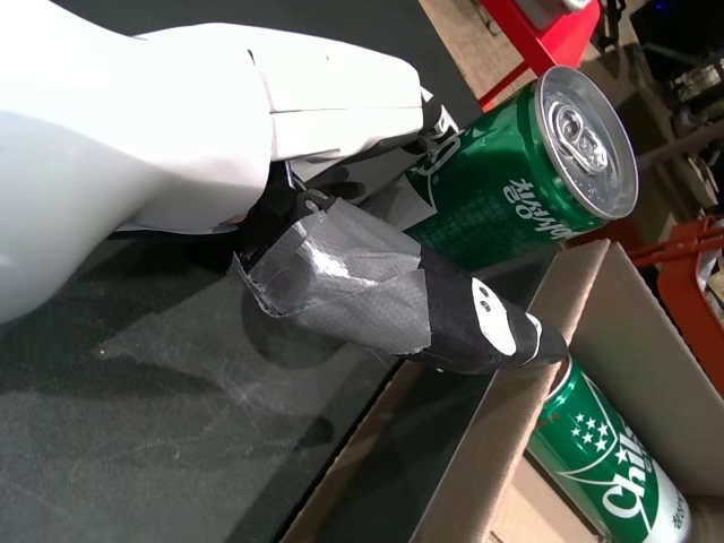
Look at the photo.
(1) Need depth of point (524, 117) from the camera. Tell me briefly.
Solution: I'd say 13.7 cm.
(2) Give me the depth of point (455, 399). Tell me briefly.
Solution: Roughly 18.1 cm from the viewpoint.
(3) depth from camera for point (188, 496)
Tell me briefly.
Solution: I'd estimate 17.0 cm.
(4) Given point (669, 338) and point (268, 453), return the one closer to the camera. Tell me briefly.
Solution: Going with point (268, 453).
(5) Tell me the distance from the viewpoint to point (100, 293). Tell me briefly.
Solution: Approximately 17.0 cm.
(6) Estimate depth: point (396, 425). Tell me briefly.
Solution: The camera is 19.3 cm from point (396, 425).
